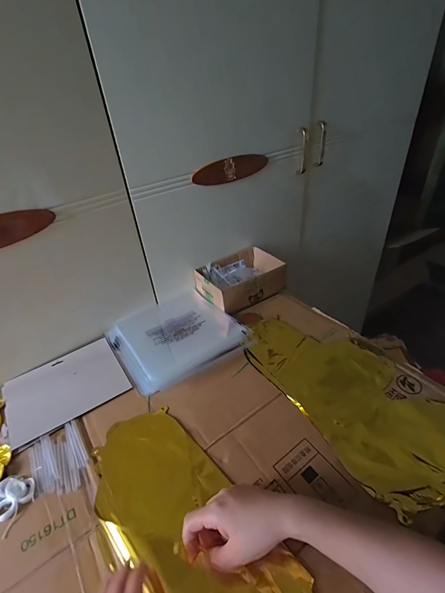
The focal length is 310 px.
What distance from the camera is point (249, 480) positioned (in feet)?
1.35

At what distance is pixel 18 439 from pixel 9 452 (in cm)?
2.1

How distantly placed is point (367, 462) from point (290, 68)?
2.437ft

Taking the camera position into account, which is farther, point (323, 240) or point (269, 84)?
point (323, 240)

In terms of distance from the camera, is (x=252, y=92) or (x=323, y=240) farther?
(x=323, y=240)

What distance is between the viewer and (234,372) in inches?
22.22

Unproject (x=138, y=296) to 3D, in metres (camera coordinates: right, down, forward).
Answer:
(-0.197, -0.001, 0.721)

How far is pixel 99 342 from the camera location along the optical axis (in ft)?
2.14

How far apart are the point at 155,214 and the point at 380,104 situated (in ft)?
2.70

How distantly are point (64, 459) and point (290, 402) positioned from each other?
13.98 inches

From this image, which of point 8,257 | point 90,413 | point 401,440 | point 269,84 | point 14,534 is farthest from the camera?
point 269,84

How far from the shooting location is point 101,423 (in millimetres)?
503

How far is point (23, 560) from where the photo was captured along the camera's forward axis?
1.185 ft

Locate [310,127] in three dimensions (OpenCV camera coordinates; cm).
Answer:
(21.5, -41.4, 74.8)

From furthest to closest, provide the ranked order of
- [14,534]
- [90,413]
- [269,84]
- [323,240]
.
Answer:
[323,240] > [269,84] > [90,413] > [14,534]

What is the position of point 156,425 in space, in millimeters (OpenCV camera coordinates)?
(-105, 203, 485)

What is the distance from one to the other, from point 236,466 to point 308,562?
0.13 meters

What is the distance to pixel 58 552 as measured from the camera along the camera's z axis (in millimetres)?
365

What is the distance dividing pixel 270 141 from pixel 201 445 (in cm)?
67.4

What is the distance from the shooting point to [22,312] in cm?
60.8

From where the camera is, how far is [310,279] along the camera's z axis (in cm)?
130.9

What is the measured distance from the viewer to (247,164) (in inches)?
26.52

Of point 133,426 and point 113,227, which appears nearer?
point 133,426
